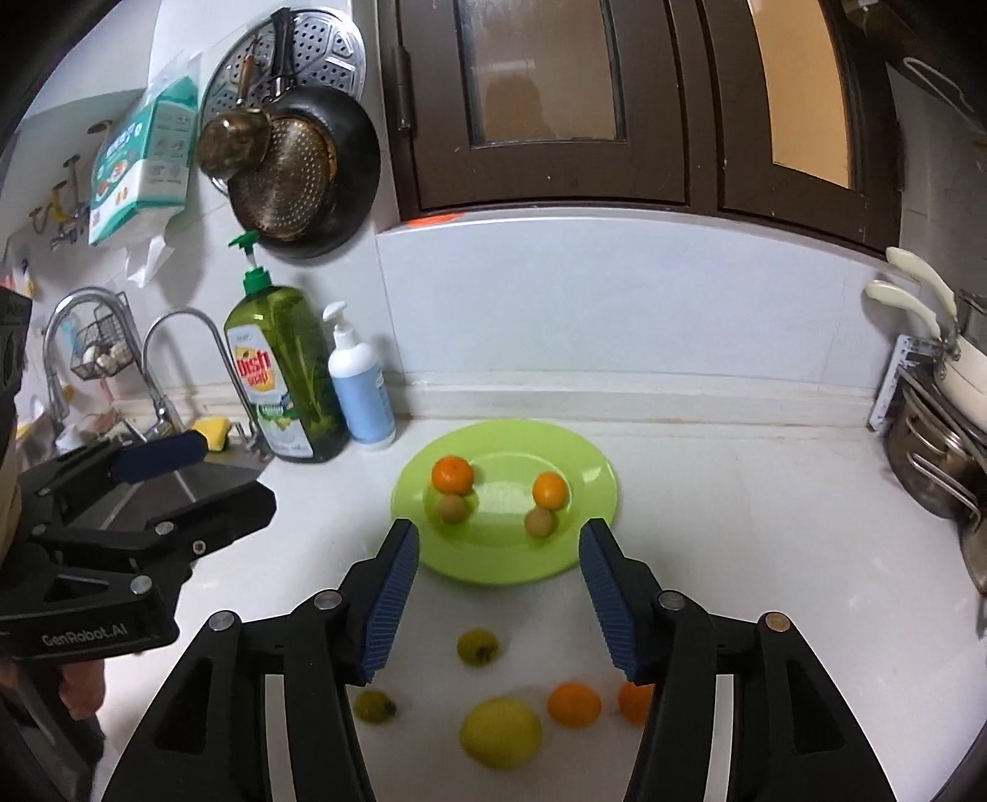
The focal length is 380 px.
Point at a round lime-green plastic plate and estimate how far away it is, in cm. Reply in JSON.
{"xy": [488, 549], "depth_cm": 32.3}
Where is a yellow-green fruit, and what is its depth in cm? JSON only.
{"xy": [478, 647], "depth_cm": 22.9}
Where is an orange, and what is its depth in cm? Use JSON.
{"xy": [574, 702], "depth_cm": 18.8}
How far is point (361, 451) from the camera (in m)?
0.47
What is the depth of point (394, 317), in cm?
45.2
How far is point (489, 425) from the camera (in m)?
0.45
